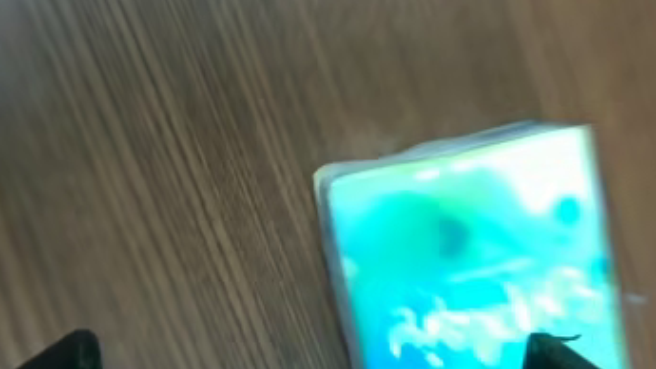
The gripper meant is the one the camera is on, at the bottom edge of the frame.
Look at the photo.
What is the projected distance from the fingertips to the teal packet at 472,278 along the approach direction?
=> ~0.025 m
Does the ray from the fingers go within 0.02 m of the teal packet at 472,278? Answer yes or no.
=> no
